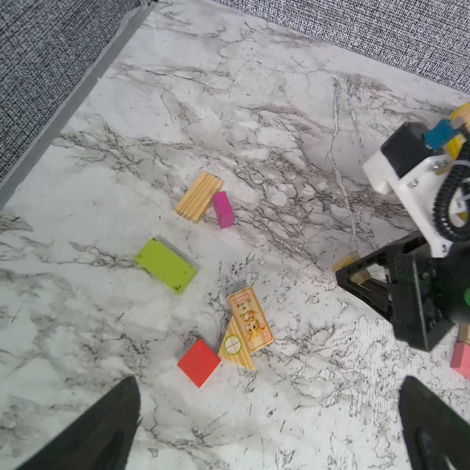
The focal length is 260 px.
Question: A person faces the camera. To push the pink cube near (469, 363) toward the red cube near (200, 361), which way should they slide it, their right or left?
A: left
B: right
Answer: B

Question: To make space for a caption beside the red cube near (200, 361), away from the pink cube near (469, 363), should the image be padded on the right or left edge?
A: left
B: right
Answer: A

